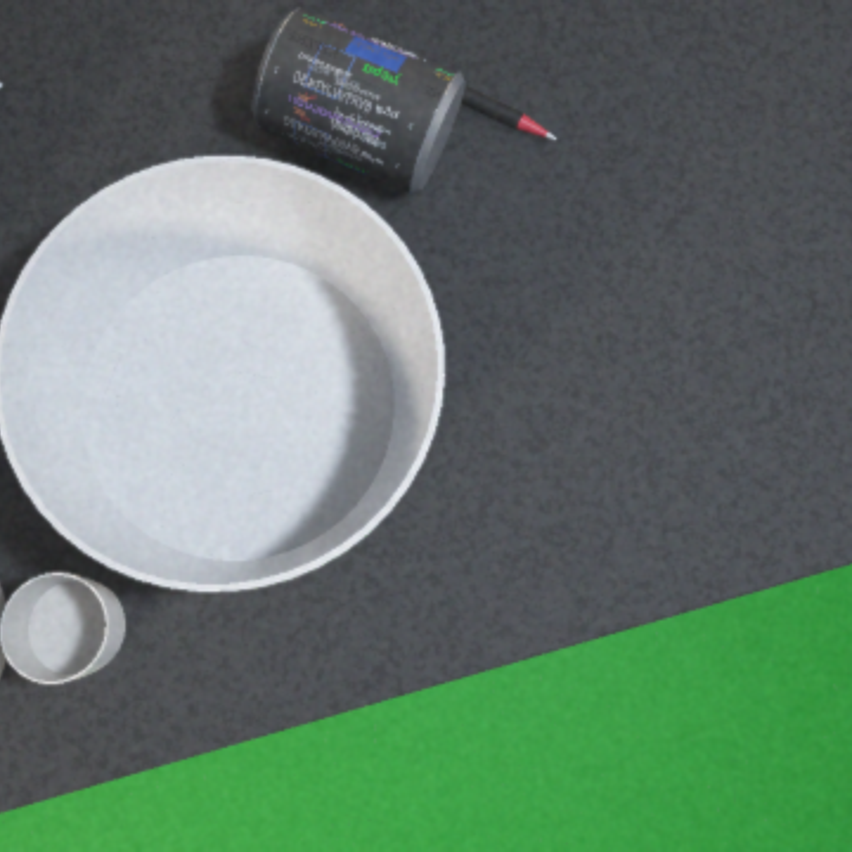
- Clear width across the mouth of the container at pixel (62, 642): 2.1 in
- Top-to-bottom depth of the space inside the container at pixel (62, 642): 1.5 in
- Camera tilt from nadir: 13 degrees
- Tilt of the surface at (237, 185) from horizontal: 84 degrees
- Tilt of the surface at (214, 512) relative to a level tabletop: 0 degrees
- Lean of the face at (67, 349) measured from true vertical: 16 degrees
